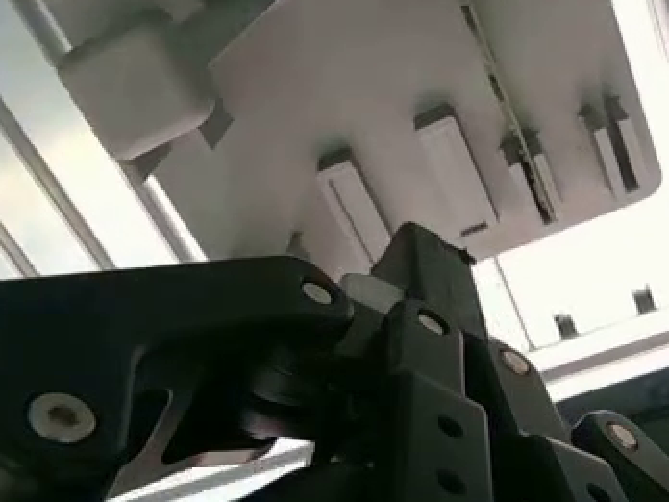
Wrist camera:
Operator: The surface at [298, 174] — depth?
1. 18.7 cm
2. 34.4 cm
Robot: 2
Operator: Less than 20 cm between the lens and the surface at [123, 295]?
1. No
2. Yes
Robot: 2
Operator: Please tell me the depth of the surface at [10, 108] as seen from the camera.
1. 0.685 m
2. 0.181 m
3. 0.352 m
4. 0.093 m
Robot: 3
